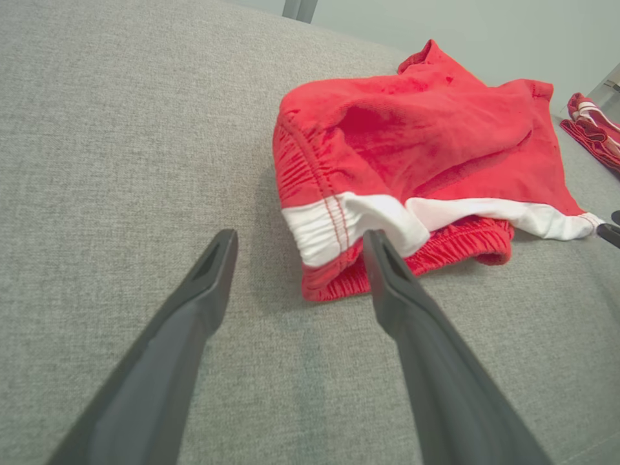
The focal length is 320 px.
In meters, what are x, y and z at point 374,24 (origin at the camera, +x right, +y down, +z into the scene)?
(0.141, -0.455, 0.674)

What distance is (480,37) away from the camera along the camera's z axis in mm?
750

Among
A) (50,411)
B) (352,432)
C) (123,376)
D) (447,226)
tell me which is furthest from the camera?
(447,226)

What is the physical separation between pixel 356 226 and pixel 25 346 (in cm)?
12.2

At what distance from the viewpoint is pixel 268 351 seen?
12.7 cm

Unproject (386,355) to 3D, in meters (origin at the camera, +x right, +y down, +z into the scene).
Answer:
(0.034, 0.055, 0.145)

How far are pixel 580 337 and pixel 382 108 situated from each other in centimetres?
19.1

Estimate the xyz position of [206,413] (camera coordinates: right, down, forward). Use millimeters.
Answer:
(-36, 64, 109)

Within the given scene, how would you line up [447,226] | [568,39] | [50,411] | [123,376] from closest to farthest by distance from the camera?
1. [123,376]
2. [50,411]
3. [447,226]
4. [568,39]

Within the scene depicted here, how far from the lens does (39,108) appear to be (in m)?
0.145

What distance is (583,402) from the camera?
17.8 cm

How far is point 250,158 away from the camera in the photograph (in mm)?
176

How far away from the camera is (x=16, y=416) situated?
8.9 cm

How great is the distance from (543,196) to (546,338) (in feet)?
0.329

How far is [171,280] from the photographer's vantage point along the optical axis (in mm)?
126

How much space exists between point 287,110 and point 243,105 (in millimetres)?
90

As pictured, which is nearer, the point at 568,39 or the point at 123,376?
the point at 123,376

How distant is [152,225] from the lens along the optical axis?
0.135 meters

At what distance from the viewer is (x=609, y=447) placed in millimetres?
173

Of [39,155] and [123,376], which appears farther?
[39,155]

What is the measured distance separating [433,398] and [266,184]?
0.130 meters

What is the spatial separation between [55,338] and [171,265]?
4.6 cm
